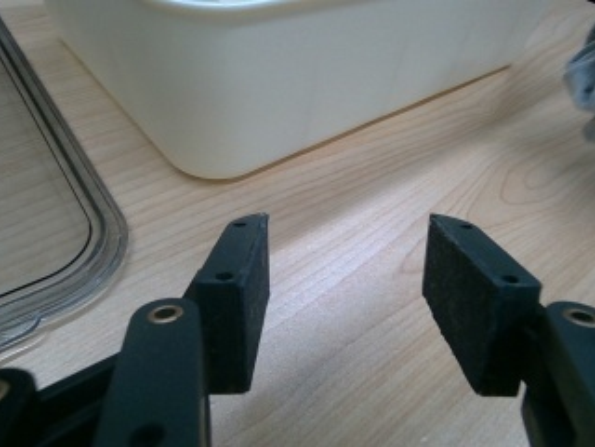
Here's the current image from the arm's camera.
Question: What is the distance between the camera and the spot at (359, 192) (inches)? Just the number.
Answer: 7.3

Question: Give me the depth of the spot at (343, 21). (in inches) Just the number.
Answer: 6.1

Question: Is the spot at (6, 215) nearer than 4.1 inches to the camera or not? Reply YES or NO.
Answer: NO.

